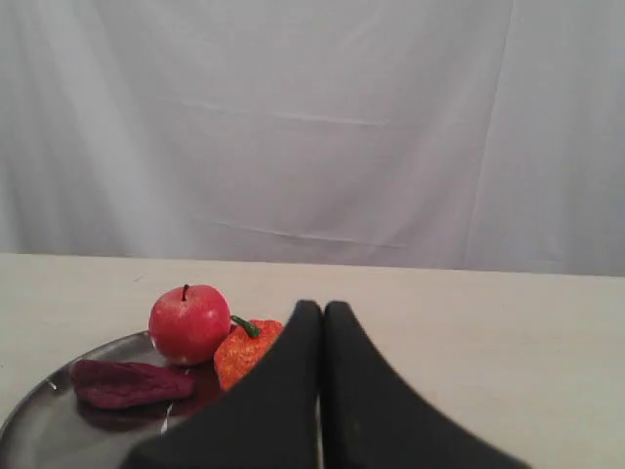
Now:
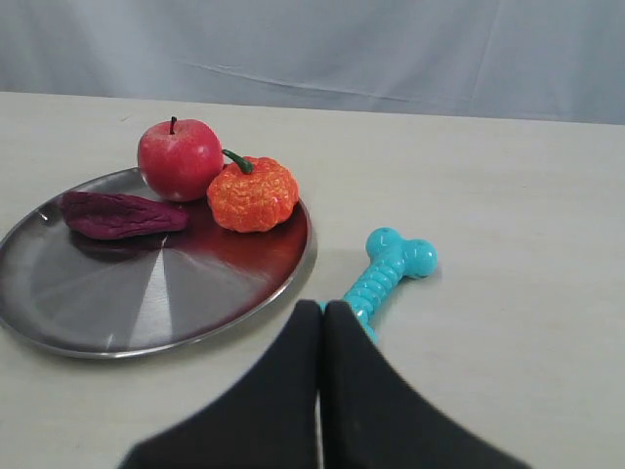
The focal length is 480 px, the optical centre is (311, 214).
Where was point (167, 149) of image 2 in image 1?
[178, 315]
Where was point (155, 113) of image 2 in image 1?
[168, 273]
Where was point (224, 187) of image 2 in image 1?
[230, 352]
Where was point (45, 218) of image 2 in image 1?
[54, 387]
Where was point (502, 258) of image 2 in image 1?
[507, 424]
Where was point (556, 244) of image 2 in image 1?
[560, 408]
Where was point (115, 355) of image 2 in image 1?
out of view
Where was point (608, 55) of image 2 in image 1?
[590, 206]
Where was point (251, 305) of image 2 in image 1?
out of view
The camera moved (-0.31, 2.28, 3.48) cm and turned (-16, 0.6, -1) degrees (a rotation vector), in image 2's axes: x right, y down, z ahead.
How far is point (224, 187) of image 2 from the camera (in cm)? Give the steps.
Match in image 1: (230, 352)
Lens distortion: small
Corrected for the turn = (230, 352) rotated by (16, -0.6, 1) degrees = (227, 213)
Disparity in y = 213 - 187 = 26 px
Pixels from centre = 213 - 214 = -1 px
Depth = (focal length * move down - pixels from centre * move ahead) / disparity = (480 * 2.28 - (-1) * 3.48) / 26 = (1094.4 - (-3.48)) / 26 = 1097.88 / 26 = 42.2 cm
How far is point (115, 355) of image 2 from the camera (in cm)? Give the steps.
Match in image 1: out of view, so can't triangulate
Estimated depth ~ 32.6 cm
